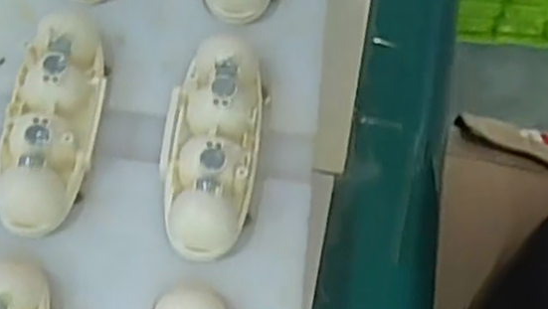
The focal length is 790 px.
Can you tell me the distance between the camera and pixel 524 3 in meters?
1.208

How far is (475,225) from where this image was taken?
0.411 metres

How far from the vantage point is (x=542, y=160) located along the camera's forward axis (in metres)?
0.416

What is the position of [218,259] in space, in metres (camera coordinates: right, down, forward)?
(-0.015, 0.028, 0.207)

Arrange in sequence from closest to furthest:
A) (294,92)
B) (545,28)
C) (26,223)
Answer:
(26,223), (294,92), (545,28)

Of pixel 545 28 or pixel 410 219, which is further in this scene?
pixel 545 28

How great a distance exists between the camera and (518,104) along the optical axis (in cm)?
126.0

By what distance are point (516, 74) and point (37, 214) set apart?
1170 millimetres

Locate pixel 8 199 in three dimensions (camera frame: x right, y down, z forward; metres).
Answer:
(-0.068, 0.011, 0.198)

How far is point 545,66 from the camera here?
50.31 inches

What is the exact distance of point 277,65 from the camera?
235mm

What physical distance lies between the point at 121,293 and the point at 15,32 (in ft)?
0.272

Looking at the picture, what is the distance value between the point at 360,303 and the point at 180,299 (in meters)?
0.058

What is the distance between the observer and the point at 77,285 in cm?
20.0

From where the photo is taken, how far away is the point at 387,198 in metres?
0.243

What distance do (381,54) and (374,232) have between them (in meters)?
0.062

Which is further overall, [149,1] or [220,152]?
[149,1]

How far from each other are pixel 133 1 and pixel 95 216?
0.228 feet

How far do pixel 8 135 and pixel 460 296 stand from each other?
0.270m

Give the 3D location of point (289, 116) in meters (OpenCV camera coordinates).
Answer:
(0.004, -0.011, 0.230)

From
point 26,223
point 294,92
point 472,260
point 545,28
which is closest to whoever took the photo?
point 26,223

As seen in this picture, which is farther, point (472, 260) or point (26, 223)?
point (472, 260)

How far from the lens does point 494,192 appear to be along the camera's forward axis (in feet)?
1.349
